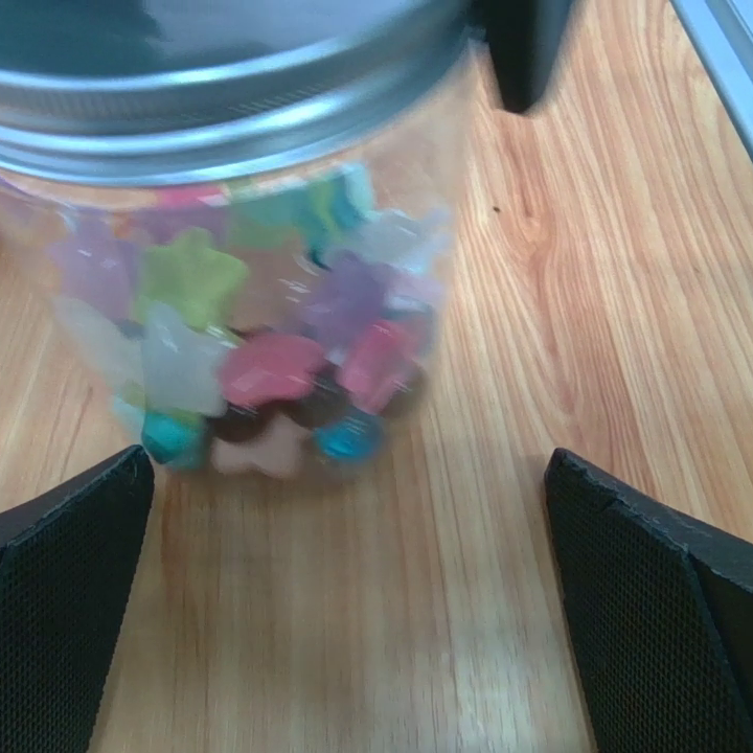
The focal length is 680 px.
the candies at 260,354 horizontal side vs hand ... Left.
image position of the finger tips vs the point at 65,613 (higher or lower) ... Higher.
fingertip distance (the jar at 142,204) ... 82 millimetres.
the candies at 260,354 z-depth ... 111 millimetres.
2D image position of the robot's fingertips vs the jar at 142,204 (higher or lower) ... Lower.
